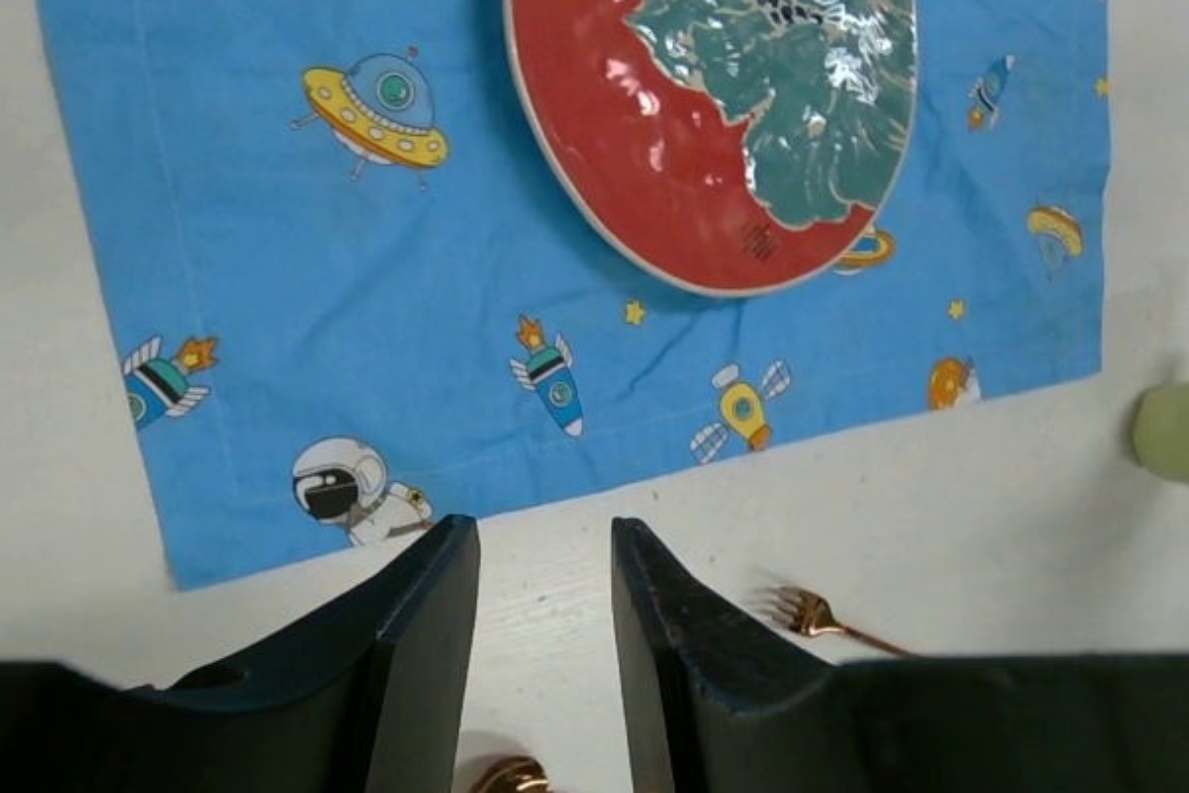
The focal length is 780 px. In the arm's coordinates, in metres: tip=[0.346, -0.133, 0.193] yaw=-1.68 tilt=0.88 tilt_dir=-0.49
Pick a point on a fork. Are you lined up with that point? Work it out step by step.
Fork: pixel (798, 612)
Where the gripper would land, going straight down: (372, 451)
Offset right in the image ≈ 0.225 m
Offset up in the image ≈ -0.097 m
Image right, in the arm's axes = (cos(yaw), sin(yaw)) = (cos(-1.68), sin(-1.68)) = (-0.109, -0.994)
Image up, in the arm's axes = (-sin(yaw), cos(yaw)) = (0.994, -0.109)
Move = offset right * image right + offset up * image up = 0.225 * (-0.109, -0.994) + (-0.097) * (0.994, -0.109) = (-0.121, -0.213) m
Goal = tip + move = (0.346, -0.133) + (-0.121, -0.213) = (0.225, -0.346) m
Distance to move = sqrt((-0.121)^2 + (-0.213)^2) = 0.245 m
Lined up (within 0.02 m)? 0.245 >= 0.02, so no
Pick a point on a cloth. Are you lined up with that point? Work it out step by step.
Cloth: pixel (372, 347)
Where the gripper would land, going straight down: (372, 451)
Offset right in the image ≈ 0.000 m
Offset up in the image ≈ 0.042 m
Image right, in the arm's axes = (cos(yaw), sin(yaw)) = (cos(-1.68), sin(-1.68)) = (-0.109, -0.994)
Image up, in the arm's axes = (-sin(yaw), cos(yaw)) = (0.994, -0.109)
Move = offset right * image right + offset up * image up = 0.000 * (-0.109, -0.994) + 0.042 * (0.994, -0.109) = (0.042, -0.005) m
Goal = tip + move = (0.346, -0.133) + (0.042, -0.005) = (0.388, -0.138) m
Distance to move = sqrt(0.042^2 + (-0.005)^2) = 0.042 m
Lined up (within 0.02 m)? 0.042 >= 0.02, so no
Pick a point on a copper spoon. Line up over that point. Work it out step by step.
Copper spoon: pixel (513, 790)
Where the gripper would land, going straight down: (372, 451)
Offset right in the image ≈ 0.056 m
Offset up in the image ≈ -0.154 m
Image right, in the arm's axes = (cos(yaw), sin(yaw)) = (cos(-1.68), sin(-1.68)) = (-0.109, -0.994)
Image up, in the arm's axes = (-sin(yaw), cos(yaw)) = (0.994, -0.109)
Move = offset right * image right + offset up * image up = 0.056 * (-0.109, -0.994) + (-0.154) * (0.994, -0.109) = (-0.159, -0.039) m
Goal = tip + move = (0.346, -0.133) + (-0.159, -0.039) = (0.187, -0.172) m
Distance to move = sqrt((-0.159)^2 + (-0.039)^2) = 0.164 m
Lined up already (within 0.02 m)? 0.164 >= 0.02, so no
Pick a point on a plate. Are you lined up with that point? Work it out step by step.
Plate: pixel (719, 107)
Where the gripper would land, going straight down: (372, 451)
Offset right in the image ≈ 0.155 m
Offset up in the image ≈ 0.151 m
Image right, in the arm's axes = (cos(yaw), sin(yaw)) = (cos(-1.68), sin(-1.68)) = (-0.109, -0.994)
Image up, in the arm's axes = (-sin(yaw), cos(yaw)) = (0.994, -0.109)
Move = offset right * image right + offset up * image up = 0.155 * (-0.109, -0.994) + 0.151 * (0.994, -0.109) = (0.133, -0.171) m
Goal = tip + move = (0.346, -0.133) + (0.133, -0.171) = (0.479, -0.304) m
Distance to move = sqrt(0.133^2 + (-0.171)^2) = 0.217 m
Lined up (within 0.02 m)? 0.217 >= 0.02, so no
